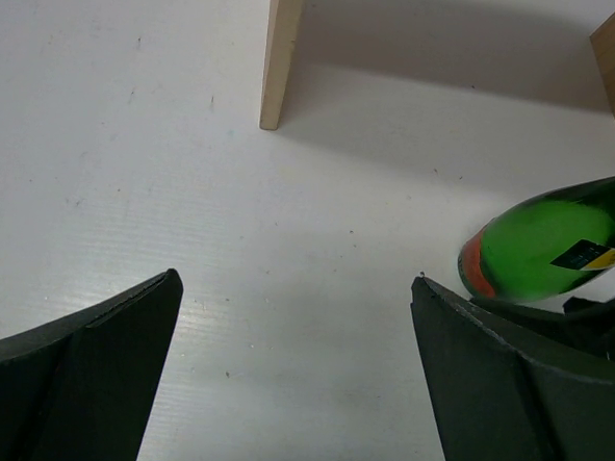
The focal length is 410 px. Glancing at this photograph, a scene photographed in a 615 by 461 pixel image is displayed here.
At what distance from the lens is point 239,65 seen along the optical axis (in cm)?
36.7

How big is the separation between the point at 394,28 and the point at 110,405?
433 millimetres

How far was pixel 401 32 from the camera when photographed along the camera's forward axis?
16.60 inches

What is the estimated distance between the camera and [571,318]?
0.585 ft

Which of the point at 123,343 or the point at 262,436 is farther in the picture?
the point at 262,436

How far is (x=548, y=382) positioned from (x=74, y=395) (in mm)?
91

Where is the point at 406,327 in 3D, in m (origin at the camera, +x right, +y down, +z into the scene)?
(0.076, 0.074, 0.310)

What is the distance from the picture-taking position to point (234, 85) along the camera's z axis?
0.36 metres

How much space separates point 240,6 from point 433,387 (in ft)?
1.28

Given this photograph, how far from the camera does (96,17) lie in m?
0.36

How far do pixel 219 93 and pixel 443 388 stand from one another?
31.1cm

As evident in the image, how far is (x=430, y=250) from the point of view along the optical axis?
0.34 meters

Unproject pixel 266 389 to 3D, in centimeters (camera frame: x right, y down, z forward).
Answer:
(-2.8, 10.8, 27.5)

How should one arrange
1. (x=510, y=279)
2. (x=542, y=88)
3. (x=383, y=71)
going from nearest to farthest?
(x=510, y=279) < (x=383, y=71) < (x=542, y=88)

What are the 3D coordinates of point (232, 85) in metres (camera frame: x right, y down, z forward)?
(-0.066, -0.127, 0.358)

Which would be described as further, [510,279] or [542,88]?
[542,88]

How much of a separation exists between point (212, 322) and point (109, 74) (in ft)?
0.73

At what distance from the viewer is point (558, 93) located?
1.432 ft

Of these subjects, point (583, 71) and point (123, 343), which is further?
point (583, 71)

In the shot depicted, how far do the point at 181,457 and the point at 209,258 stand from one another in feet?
0.43

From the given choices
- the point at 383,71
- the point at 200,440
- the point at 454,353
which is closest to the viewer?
the point at 454,353

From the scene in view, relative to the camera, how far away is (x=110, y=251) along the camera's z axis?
11.35 inches

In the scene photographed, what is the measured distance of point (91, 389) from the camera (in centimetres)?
9.1
